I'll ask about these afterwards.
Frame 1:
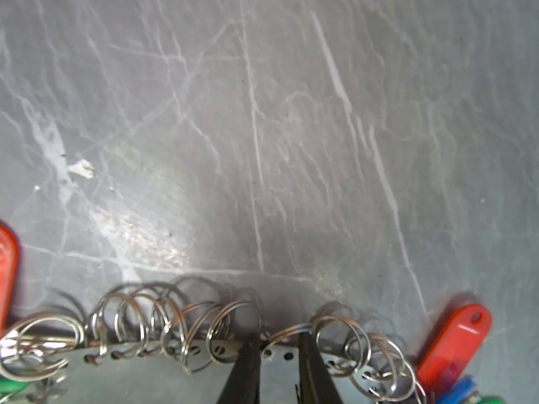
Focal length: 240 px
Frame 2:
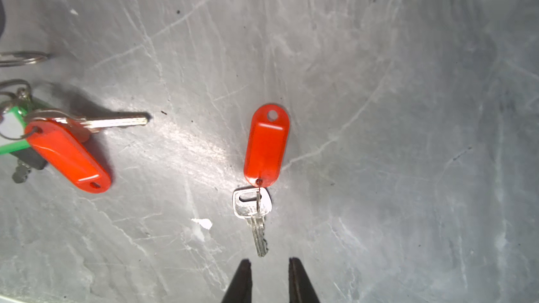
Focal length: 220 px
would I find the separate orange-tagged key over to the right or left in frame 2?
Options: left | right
left

